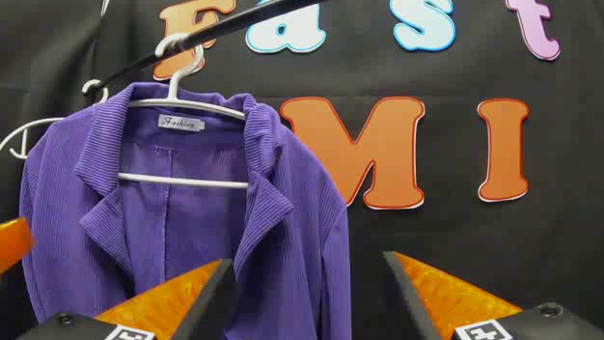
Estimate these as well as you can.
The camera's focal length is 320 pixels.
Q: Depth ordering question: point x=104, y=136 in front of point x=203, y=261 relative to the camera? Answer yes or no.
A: yes
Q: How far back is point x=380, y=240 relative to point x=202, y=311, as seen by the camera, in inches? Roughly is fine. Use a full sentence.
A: From the viewpoint, point x=380, y=240 is farther than point x=202, y=311 by approximately 26 inches.
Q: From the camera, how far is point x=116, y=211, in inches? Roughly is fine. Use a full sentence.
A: Seen from the camera, point x=116, y=211 lies at a depth of 12 inches.
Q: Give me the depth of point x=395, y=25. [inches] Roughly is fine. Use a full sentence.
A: The distance from the camera to point x=395, y=25 is 31 inches.
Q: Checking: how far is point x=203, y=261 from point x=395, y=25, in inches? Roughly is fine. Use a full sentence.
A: The estimated distance from point x=395, y=25 to point x=203, y=261 is 33 inches.
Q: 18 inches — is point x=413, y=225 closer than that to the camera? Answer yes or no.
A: no
